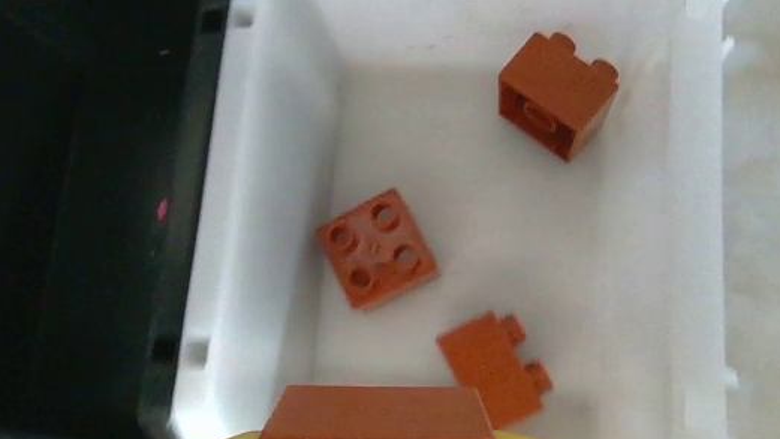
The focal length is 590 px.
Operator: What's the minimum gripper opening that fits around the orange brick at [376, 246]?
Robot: 3.1cm
